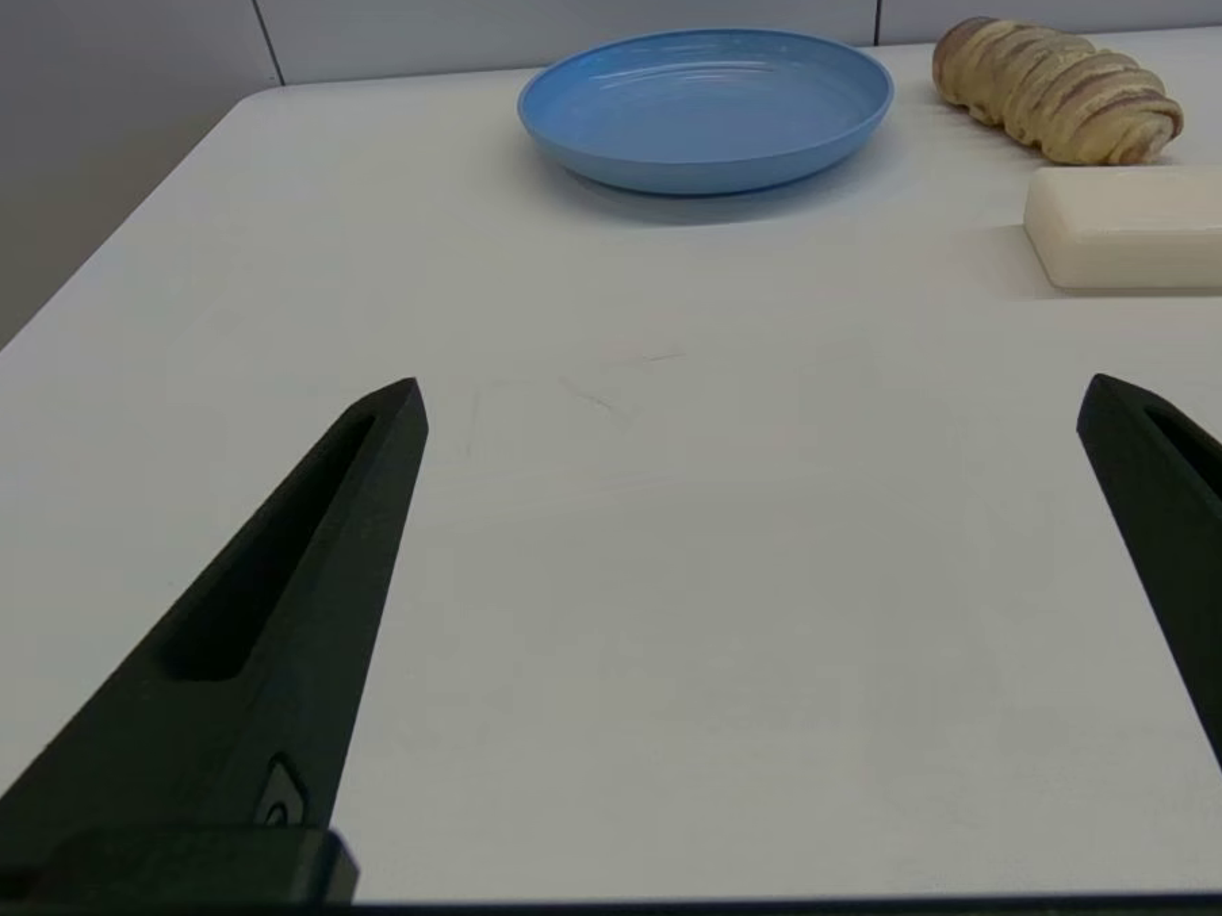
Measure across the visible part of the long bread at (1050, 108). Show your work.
Physical size ≈ 6.1 cm
Endpoints: (1034, 150), (1079, 37)
Size in pixels = √((1079 − 1034)² + (150 − 37)²) = 122 px
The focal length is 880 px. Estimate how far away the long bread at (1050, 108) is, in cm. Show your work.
Distance = focal length × physical size / size in pixels = 880 × 6.1 / 122 = 44.0 cm
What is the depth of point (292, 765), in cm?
7.4
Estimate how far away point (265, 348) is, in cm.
35.5
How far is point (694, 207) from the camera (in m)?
0.425
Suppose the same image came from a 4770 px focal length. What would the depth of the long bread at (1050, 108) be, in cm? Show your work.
Distance = focal length × physical size / size in pixels = 4770 × 6.1 / 122 = 238.5 cm
